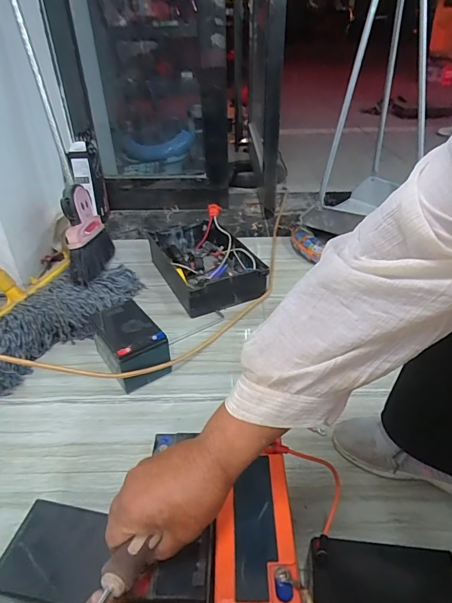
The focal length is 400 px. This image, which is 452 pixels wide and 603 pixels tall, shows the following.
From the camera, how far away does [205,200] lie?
174.3 cm

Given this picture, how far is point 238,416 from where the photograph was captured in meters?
0.326

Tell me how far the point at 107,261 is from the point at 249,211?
23.85 inches

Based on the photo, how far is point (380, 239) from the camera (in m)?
0.293

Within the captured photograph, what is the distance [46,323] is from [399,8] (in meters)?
1.162

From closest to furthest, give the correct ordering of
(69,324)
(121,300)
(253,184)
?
1. (69,324)
2. (121,300)
3. (253,184)

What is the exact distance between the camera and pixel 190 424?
0.713 meters

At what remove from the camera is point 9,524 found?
1.881 ft

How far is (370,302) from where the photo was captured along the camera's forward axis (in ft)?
0.947

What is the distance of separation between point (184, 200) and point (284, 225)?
515 mm

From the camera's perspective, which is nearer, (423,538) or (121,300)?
(423,538)

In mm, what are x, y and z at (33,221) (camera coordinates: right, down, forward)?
(-542, -226, 1129)

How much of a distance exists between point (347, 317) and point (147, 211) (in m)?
1.332

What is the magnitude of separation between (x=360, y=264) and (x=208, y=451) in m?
0.192

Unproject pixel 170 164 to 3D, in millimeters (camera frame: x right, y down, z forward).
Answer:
(-309, -766, 2246)

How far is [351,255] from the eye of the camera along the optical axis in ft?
1.003

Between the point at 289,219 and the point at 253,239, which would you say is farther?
the point at 289,219

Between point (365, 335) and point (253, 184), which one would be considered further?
point (253, 184)

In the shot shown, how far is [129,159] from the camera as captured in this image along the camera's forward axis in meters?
2.109

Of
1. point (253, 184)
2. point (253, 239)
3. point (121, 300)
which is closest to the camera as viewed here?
point (121, 300)

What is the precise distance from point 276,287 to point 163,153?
1549 mm

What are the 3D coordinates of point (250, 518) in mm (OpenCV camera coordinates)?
(24, 216, 400)

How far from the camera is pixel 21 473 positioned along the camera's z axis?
637 mm
